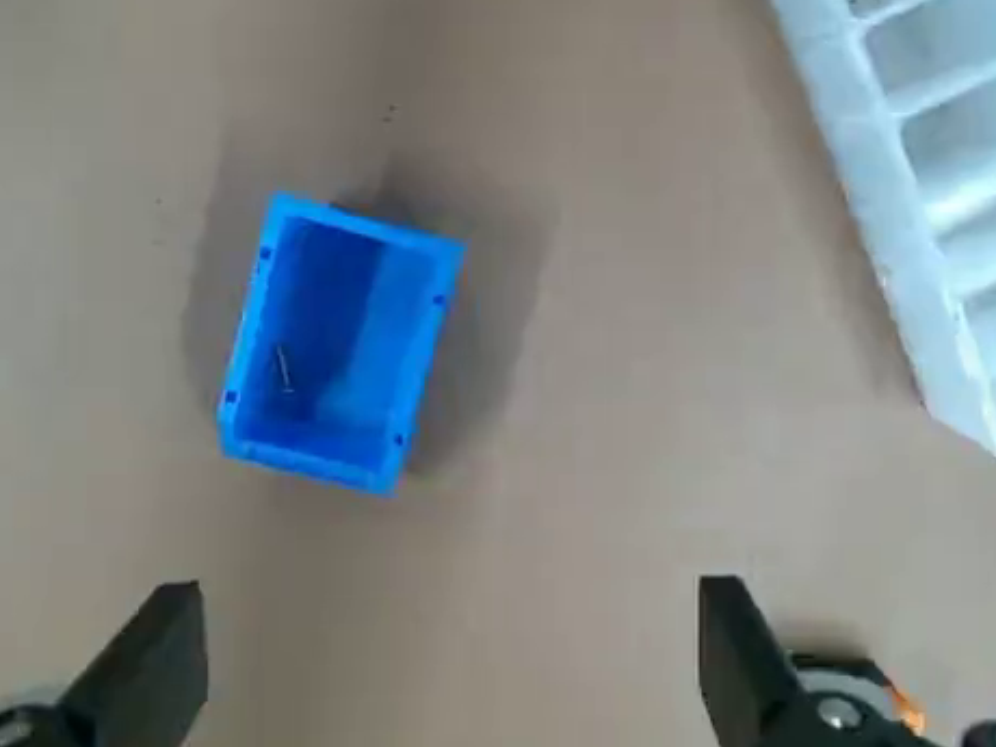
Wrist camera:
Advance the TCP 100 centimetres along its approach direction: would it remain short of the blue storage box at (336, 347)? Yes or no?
No
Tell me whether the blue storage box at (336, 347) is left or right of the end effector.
Looks like left.
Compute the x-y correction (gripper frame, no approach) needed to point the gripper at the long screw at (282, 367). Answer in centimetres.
Move the gripper 14.2 centimetres to the left and 4.4 centimetres down.
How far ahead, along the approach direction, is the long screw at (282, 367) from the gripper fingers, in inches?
The long screw at (282, 367): 15.8 inches.
